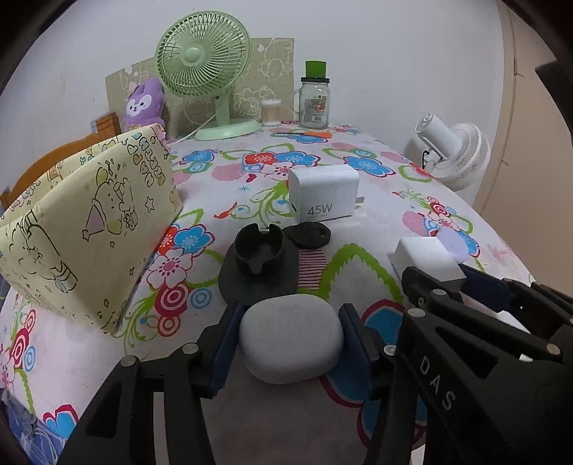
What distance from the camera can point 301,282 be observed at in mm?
146

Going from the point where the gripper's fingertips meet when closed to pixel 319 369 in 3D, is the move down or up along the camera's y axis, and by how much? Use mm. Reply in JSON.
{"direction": "down", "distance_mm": 21}

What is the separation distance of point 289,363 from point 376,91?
2.602 ft

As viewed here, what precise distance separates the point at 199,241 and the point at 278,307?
4.13 inches

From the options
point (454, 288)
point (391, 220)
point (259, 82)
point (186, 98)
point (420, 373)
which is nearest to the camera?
point (420, 373)

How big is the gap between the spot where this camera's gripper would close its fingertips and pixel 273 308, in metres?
0.025

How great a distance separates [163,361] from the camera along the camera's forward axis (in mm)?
70

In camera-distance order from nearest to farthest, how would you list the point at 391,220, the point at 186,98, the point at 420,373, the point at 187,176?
1. the point at 420,373
2. the point at 391,220
3. the point at 187,176
4. the point at 186,98

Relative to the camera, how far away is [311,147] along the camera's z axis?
36.6 cm

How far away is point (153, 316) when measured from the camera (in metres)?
0.122

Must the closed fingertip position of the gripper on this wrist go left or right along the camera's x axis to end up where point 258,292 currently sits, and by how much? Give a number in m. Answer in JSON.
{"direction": "left", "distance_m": 0.019}

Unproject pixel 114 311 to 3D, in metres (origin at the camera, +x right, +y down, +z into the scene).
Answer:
(-0.116, 0.041, 0.108)

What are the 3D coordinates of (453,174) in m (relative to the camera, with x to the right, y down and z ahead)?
(0.520, -0.240, 0.520)

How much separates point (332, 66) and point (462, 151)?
1.599 ft

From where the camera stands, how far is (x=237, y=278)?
0.142m

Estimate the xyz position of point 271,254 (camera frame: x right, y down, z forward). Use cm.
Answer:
(-1.3, 0.3, 15.9)

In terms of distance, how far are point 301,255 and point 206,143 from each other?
39.9 cm

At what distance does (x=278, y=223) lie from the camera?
0.641 feet

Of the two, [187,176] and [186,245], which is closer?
[186,245]

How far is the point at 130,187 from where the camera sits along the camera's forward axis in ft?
0.404

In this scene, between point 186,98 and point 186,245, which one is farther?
point 186,98

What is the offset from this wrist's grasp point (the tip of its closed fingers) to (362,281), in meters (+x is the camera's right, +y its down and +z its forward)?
(0.051, -0.013, 0.015)

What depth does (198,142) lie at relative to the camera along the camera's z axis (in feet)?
1.432

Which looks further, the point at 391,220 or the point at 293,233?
the point at 391,220

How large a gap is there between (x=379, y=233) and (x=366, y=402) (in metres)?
0.140

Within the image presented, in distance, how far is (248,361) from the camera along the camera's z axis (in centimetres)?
9.2

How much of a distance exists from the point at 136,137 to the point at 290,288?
162mm
